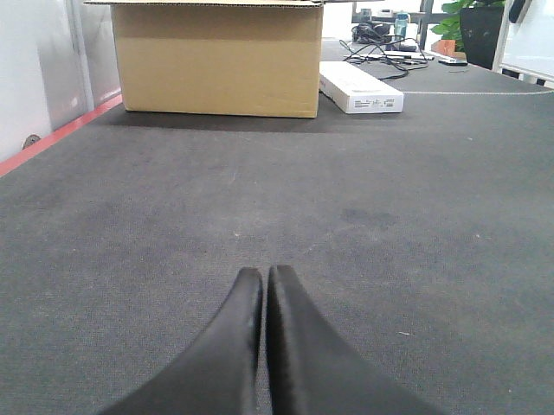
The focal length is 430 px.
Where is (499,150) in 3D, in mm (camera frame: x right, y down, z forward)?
(431, -71, 802)

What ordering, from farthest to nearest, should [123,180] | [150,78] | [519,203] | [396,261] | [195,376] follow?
[150,78] > [123,180] > [519,203] > [396,261] > [195,376]

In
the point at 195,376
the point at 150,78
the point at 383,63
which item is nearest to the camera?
the point at 195,376

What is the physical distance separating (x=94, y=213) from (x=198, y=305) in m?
0.237

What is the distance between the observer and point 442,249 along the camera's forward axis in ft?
1.556

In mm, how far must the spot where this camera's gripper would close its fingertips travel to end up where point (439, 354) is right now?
269

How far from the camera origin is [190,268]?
43.5cm

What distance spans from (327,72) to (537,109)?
570mm

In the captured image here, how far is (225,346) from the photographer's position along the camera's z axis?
0.078 m

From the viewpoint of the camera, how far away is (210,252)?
0.461m

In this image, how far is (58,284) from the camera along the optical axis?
16.06 inches

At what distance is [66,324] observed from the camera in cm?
35.8

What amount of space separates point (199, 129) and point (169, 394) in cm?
87.2

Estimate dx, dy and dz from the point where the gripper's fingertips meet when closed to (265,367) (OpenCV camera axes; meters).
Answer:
(-0.002, 0.103, 0.197)

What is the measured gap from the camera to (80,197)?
1.929ft

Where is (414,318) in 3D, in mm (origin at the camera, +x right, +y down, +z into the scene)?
(126, 112, 370)

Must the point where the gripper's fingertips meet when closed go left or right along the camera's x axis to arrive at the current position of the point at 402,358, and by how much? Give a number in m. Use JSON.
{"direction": "right", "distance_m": 0.103}

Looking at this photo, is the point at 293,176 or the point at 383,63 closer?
the point at 293,176

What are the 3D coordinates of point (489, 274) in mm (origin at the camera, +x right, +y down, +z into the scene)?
(221, 86, 430)

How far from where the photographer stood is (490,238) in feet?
1.634

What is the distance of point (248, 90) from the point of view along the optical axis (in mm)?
982

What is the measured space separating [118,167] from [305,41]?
490 mm

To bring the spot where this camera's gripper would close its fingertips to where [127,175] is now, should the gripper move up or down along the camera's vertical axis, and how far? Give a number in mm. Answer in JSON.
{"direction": "up", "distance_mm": 51}

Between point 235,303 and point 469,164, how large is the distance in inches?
28.54

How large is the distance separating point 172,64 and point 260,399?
32.55 inches

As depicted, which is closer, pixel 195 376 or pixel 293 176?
pixel 195 376

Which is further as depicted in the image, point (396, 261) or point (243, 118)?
point (243, 118)
